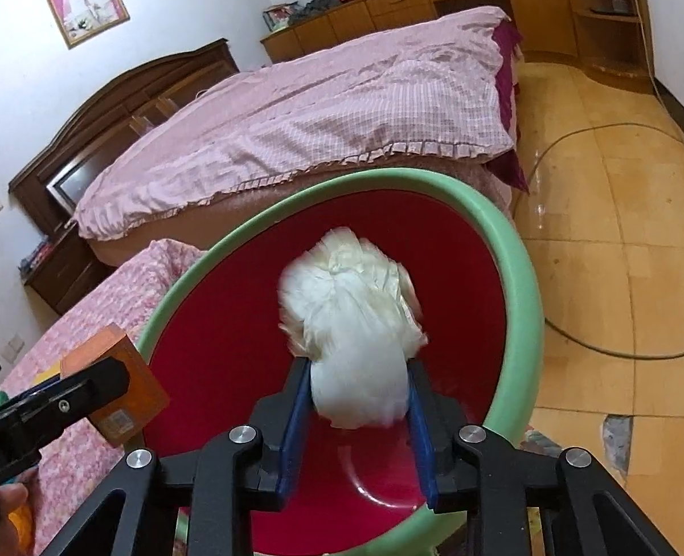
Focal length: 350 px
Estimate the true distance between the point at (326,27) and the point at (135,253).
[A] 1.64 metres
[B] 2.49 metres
B
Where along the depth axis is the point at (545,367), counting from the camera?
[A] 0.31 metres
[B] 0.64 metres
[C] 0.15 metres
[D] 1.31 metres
B
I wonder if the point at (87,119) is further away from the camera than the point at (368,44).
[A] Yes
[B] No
A
